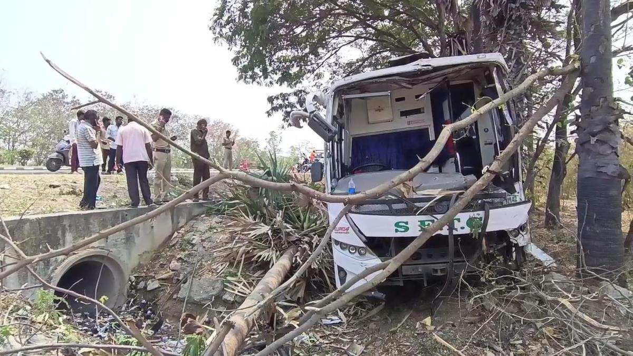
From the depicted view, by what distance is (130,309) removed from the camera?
23.0 ft

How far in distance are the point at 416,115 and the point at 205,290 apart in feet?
13.7

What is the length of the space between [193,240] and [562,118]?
6.19 meters

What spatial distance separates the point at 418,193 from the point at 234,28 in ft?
27.8

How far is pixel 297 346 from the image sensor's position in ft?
13.8

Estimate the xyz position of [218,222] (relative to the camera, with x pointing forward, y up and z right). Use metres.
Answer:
(8.27, -0.87, -1.90)

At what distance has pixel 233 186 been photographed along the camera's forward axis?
7.42 meters

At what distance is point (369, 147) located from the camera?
6.09 metres

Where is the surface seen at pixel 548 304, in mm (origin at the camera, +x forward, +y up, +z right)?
(3729, -1105, 2037)

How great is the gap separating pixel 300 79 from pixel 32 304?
9.14 meters

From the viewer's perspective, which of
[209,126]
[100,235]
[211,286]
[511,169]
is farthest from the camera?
[209,126]

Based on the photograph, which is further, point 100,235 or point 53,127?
point 53,127

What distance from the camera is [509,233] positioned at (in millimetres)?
4375

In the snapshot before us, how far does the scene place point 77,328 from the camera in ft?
17.6

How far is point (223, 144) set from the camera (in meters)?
10.3

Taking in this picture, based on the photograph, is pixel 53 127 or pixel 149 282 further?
pixel 53 127

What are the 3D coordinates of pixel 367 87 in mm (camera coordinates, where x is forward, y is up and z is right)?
(5422, 1156, 655)

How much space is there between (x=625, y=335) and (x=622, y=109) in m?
2.30

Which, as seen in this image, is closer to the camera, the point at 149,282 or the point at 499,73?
the point at 499,73

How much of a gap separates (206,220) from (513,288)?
5874mm

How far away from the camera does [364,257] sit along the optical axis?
4.32m

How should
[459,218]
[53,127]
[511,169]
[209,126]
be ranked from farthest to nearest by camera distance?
[209,126] > [53,127] > [511,169] > [459,218]

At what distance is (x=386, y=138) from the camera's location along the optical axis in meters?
6.09
